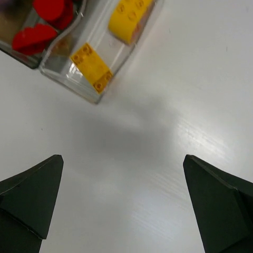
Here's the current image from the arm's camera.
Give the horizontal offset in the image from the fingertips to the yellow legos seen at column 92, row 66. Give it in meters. Probably 0.040 m left.
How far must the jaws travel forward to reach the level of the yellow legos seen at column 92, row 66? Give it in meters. 0.156 m forward.
